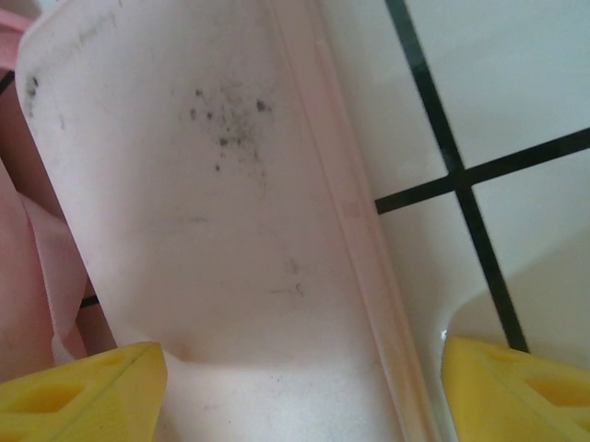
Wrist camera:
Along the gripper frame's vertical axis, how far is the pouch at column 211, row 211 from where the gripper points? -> up by 3.5 centimeters
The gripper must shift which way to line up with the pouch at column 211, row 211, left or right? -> left
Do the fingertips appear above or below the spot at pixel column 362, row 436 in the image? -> above
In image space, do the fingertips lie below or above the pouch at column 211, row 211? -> below
